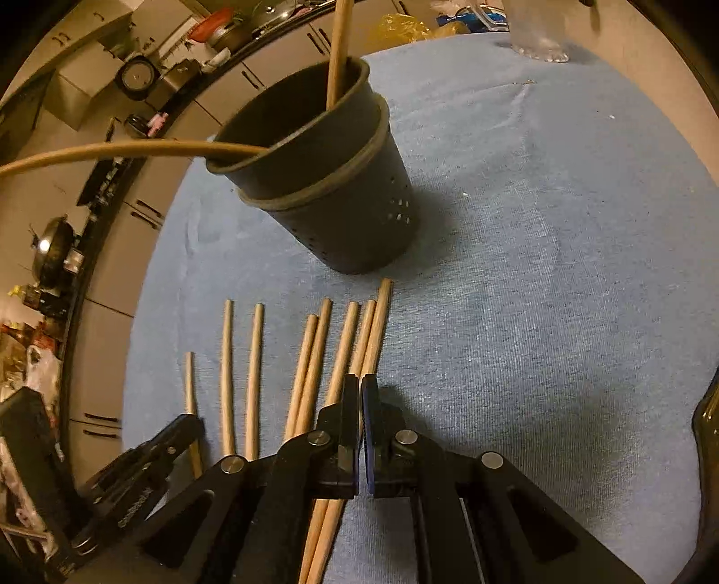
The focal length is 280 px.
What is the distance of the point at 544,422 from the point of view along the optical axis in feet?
0.332

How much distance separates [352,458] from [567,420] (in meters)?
0.106

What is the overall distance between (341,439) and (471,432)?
0.071m

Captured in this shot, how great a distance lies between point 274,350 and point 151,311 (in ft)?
0.766

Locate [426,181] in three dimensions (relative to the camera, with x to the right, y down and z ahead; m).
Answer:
(0.050, -0.089, 0.172)

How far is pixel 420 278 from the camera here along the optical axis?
0.501 ft

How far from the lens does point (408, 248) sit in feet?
0.532

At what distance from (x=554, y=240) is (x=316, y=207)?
13.1 centimetres

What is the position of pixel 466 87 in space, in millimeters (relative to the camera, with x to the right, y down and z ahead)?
(111, -221, 189)

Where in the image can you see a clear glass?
(537,32)

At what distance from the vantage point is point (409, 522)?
0.362 feet

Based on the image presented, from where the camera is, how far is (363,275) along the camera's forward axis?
16.9 cm

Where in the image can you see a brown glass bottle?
[707, 431]

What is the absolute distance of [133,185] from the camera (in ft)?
2.390

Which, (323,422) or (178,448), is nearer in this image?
(323,422)

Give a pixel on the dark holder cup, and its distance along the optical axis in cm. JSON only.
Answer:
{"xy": [332, 210], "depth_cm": 11.6}

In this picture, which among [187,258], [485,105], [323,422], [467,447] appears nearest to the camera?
[323,422]

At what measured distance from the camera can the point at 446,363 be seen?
0.433 ft

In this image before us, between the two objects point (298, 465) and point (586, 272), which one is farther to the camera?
point (586, 272)

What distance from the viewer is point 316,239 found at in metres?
0.138
